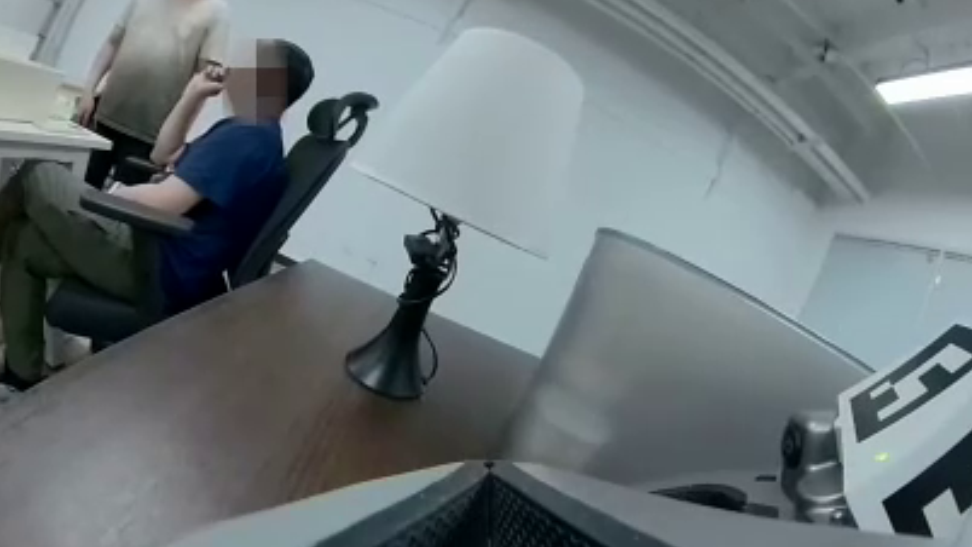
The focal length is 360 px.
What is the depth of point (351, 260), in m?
2.661
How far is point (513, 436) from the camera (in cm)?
26.3
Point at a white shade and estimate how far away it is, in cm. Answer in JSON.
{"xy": [475, 144], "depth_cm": 26.6}
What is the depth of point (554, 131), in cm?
28.9
